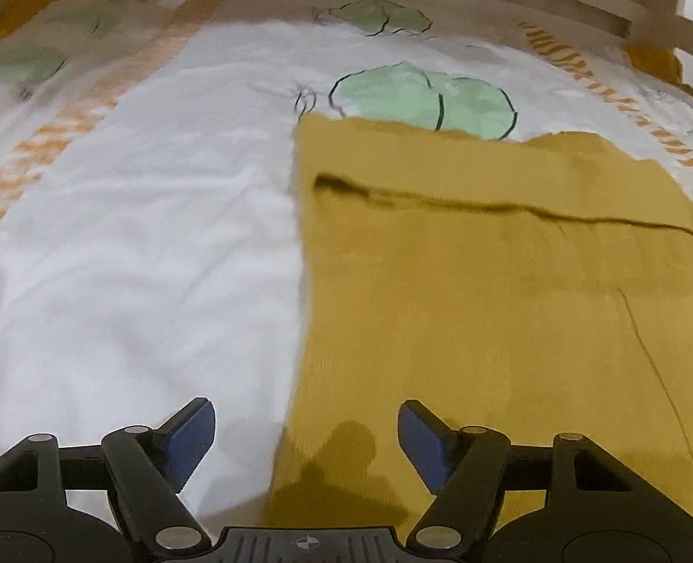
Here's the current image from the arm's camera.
1. what depth is the mustard garment at (519, 297) at
Answer in inches. Roughly is fine.
Maybe 9 in.
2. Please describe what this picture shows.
A mustard-coloured fabric item, possibly a garment, lies on a white sheet with green and orange printed patterns, with a black two-jawed gripper at the bottom of the view.
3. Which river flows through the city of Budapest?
The Danube
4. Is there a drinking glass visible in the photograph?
No, there is not.
5. What depth does the camera see pixel (542, 230) at? Answer in inches. Roughly is fine.
That's 11 in.
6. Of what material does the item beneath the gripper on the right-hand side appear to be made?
Ribbed or knitted fabric
